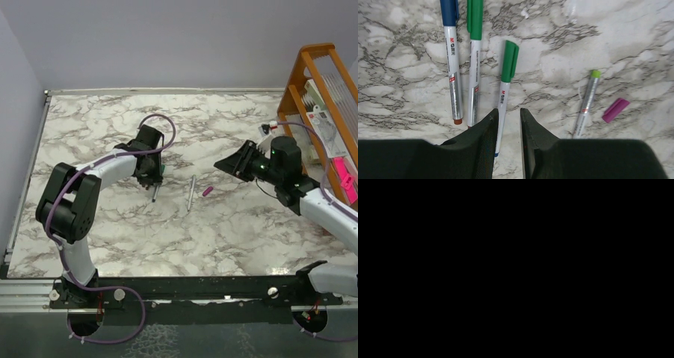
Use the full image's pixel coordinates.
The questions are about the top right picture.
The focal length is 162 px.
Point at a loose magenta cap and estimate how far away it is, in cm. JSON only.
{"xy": [615, 110], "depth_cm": 22.4}
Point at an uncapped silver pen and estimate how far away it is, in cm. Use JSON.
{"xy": [586, 103], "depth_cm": 21.1}
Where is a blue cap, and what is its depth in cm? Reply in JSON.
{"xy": [449, 14], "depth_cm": 13.5}
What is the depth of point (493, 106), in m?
0.188
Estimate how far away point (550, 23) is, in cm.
16.8
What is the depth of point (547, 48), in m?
0.177
